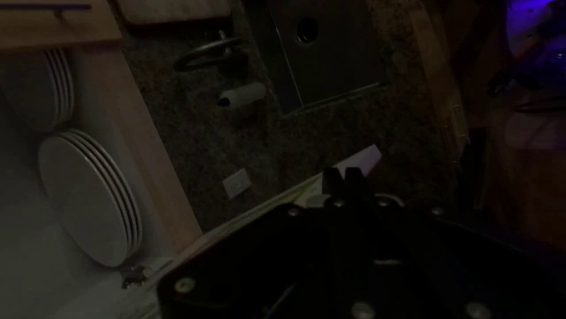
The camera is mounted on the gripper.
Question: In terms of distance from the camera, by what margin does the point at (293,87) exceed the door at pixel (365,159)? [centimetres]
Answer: 86.4 cm

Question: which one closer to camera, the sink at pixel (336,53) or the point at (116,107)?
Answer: the point at (116,107)

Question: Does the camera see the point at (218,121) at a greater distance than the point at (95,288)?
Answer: yes

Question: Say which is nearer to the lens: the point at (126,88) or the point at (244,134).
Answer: the point at (126,88)

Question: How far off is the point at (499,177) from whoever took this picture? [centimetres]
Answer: 146.9 cm

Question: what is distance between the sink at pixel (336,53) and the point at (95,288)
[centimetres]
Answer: 95.3 cm

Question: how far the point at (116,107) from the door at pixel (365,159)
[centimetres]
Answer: 41.6 cm

